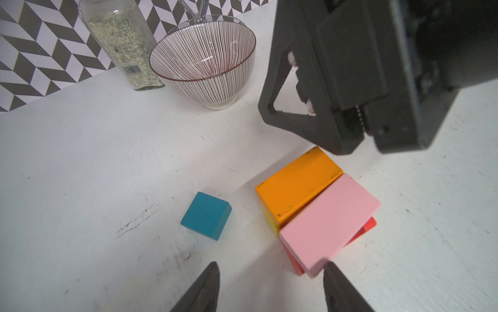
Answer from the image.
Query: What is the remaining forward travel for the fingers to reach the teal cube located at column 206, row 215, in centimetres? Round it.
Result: 5 cm
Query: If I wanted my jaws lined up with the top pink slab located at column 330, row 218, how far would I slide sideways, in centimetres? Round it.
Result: 4 cm to the right
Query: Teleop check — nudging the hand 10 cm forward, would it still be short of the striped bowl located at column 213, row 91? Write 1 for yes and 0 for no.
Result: 1
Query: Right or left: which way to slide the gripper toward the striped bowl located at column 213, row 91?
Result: Left
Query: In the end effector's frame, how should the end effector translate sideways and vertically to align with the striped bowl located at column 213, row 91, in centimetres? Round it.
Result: 6 cm to the left, 8 cm up
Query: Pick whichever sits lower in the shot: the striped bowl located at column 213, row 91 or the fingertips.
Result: The fingertips
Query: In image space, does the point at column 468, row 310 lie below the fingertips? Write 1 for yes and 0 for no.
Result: 1
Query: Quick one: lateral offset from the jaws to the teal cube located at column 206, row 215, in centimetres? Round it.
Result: 5 cm to the left
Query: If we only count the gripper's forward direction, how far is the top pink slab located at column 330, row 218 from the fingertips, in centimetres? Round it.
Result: 2 cm
